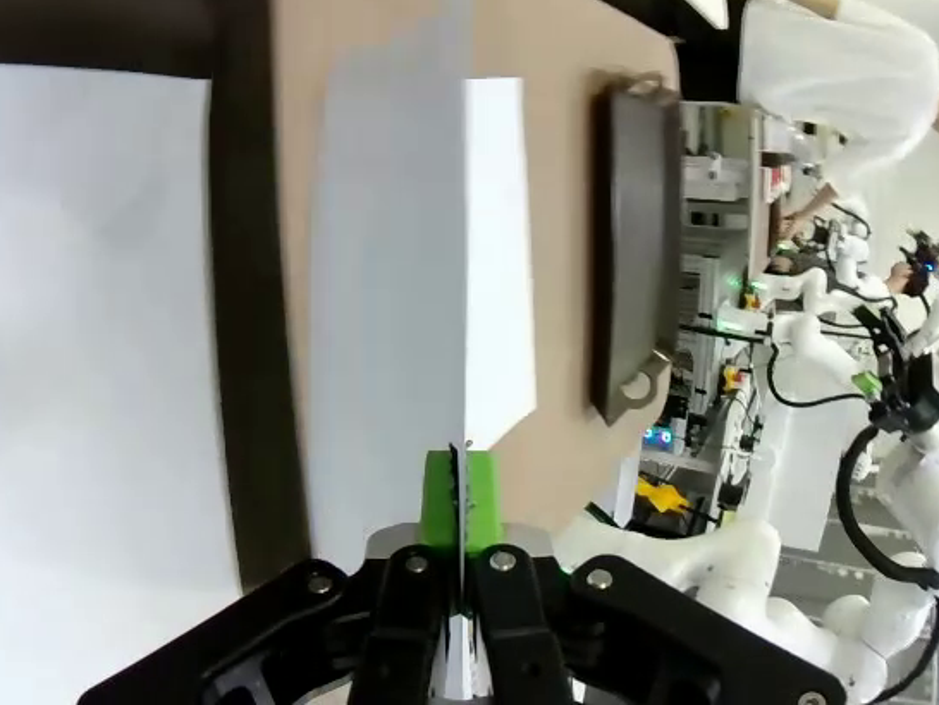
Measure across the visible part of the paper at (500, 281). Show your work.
Real size: about 30.1 cm
Edges: (500, 437), (502, 80)
Size in the image = sqrt((502 - 500)^2 + (437 - 80)^2) = 357 px
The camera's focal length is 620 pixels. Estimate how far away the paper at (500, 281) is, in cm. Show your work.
Distance from the camera = focal length * real size / size in the image = 620 * 30.1 / 357 = 52.3 cm
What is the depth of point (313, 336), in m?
0.327
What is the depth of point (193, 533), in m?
0.276
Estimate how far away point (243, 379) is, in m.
0.288
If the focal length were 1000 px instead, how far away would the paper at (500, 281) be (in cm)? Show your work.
Distance from the camera = focal length * real size / size in the image = 1000 * 30.1 / 357 = 84.3 cm
